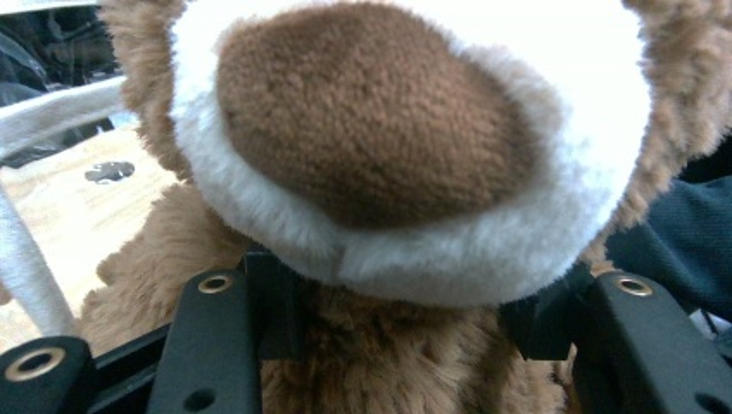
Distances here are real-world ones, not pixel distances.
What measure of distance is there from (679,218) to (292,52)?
435 mm

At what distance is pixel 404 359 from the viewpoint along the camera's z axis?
8.2 centimetres

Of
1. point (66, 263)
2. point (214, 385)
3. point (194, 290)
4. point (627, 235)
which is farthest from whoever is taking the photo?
point (627, 235)

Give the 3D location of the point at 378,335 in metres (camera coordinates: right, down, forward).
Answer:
(0.003, 0.028, 0.082)

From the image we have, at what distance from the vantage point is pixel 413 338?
0.082m

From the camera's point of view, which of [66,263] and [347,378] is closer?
[347,378]

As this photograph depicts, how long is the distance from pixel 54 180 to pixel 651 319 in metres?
0.526

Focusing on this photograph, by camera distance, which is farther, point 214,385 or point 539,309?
point 539,309

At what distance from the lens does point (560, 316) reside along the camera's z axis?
7.8 centimetres

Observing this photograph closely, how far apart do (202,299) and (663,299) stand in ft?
0.273

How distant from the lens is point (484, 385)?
84 millimetres

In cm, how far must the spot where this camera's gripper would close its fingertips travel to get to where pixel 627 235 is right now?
36.7

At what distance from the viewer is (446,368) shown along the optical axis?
82 mm

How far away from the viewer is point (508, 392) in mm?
85

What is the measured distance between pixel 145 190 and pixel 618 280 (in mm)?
453

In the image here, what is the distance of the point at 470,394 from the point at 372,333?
2.6cm

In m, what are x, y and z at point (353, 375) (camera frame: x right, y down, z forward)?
(-0.003, 0.037, 0.082)

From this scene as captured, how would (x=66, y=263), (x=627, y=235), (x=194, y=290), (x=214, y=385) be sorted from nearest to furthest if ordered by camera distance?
(x=214, y=385) → (x=194, y=290) → (x=66, y=263) → (x=627, y=235)

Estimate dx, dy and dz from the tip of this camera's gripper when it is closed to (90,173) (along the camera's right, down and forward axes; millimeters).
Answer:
(-326, -47, 314)

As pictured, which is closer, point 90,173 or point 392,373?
point 392,373

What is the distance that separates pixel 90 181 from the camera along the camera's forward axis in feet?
1.359

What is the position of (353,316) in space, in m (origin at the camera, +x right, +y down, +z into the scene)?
(-0.003, 0.024, 0.083)

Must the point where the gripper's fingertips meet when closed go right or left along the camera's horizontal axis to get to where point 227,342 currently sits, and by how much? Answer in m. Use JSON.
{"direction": "left", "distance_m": 0.031}

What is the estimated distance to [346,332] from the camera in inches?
3.29

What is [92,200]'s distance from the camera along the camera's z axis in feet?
1.281

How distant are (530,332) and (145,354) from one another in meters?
0.074

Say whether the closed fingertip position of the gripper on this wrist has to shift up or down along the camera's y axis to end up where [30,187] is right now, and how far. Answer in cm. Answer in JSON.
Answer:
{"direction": "up", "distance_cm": 2.9}
